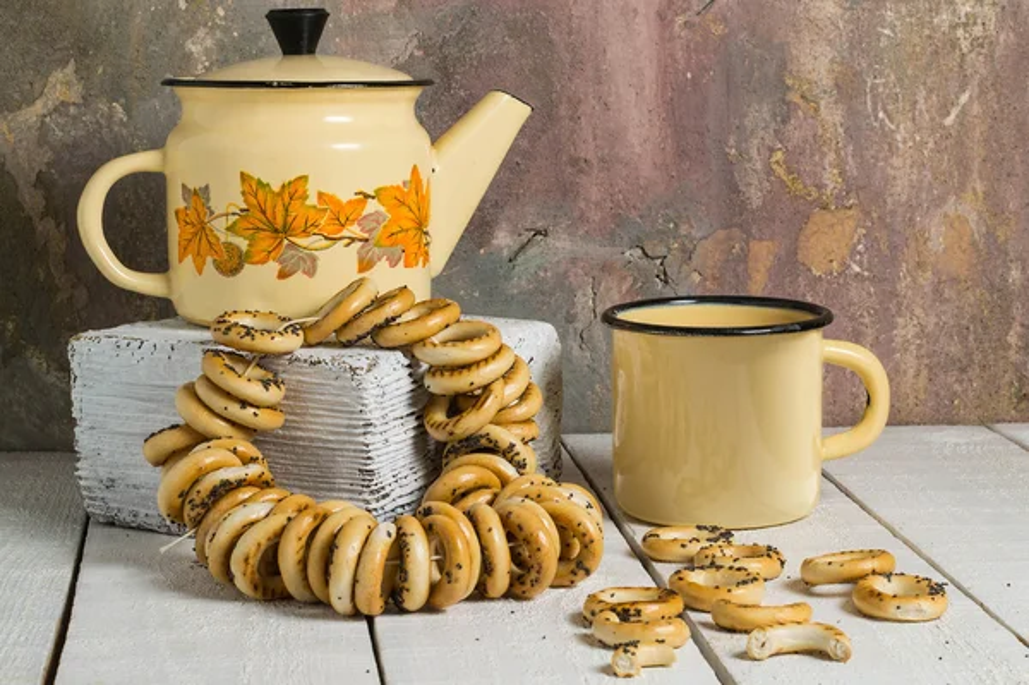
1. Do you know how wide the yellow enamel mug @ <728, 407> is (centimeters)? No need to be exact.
about 11 cm
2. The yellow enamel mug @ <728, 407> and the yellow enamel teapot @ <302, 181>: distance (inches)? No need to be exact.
about 9 in
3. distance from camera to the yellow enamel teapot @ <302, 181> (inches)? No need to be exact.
about 46 in
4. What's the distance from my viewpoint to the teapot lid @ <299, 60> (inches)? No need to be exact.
about 46 in
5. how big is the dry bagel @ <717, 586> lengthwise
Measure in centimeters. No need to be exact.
about 4 cm
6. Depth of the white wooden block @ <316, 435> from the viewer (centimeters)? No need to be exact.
about 114 cm
